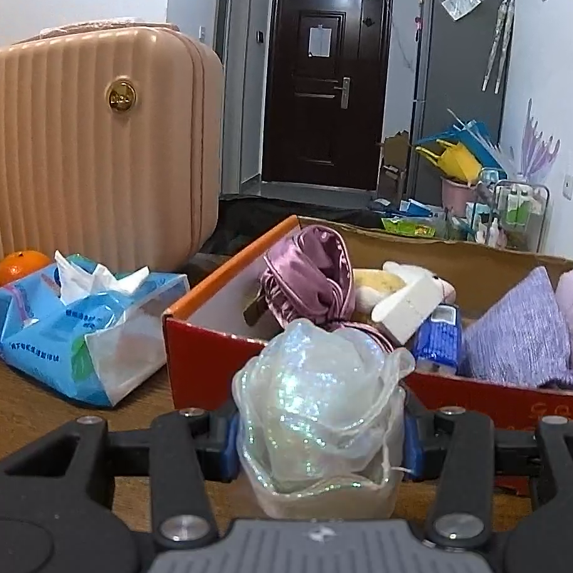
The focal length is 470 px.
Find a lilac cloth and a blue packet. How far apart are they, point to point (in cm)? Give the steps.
Lilac cloth: pixel (521, 335), depth ≈ 26.2 cm
Blue packet: pixel (442, 338), depth ≈ 25.9 cm
Offset across the image ≈ 5.0 cm
Depth offset = 26.2 - 25.9 = 0.3 cm
Total distance = sqrt(offset across the image^2 + depth offset^2) = sqrt(5.0^2 + 0.3^2) = 5.0 cm
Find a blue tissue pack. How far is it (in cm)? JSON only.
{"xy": [82, 322], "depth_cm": 25.9}
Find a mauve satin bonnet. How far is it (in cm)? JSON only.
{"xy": [308, 269], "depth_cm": 27.9}
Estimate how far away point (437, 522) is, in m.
0.060
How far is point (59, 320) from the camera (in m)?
0.257
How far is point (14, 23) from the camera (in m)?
2.241
